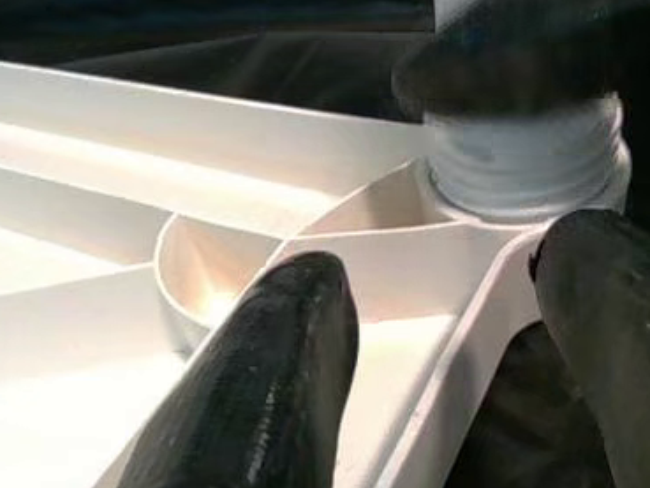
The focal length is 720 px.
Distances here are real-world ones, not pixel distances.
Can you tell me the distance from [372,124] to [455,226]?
0.156 feet

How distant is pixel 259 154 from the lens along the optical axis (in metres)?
0.22

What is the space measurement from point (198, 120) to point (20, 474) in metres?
0.11

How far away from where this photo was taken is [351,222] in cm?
17.0

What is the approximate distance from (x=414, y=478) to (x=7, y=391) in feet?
0.36

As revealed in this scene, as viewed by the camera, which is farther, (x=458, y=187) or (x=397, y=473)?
(x=458, y=187)

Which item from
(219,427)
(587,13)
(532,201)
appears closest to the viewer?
(219,427)

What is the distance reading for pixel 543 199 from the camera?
0.15 meters

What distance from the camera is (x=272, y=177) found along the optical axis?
225mm

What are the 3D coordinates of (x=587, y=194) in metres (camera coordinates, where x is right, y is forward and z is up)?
(0.056, 0.151, 0.011)

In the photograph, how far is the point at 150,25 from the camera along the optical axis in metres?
0.33

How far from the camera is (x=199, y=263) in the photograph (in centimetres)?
18.4

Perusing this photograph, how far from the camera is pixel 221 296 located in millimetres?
184

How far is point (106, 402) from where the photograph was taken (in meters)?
0.18

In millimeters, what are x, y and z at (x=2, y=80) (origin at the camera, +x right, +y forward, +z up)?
(-118, 271, 61)

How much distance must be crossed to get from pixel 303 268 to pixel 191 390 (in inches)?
1.00

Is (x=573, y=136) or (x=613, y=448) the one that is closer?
(x=613, y=448)

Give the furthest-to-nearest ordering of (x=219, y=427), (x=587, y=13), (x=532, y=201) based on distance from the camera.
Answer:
(x=532, y=201) → (x=587, y=13) → (x=219, y=427)

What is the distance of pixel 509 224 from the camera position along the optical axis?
15.6 centimetres

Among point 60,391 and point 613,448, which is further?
point 60,391

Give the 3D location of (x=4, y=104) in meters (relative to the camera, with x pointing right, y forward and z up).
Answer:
(-0.121, 0.280, 0.053)

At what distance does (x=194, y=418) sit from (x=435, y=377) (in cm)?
7.5

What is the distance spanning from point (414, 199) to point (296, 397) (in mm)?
112
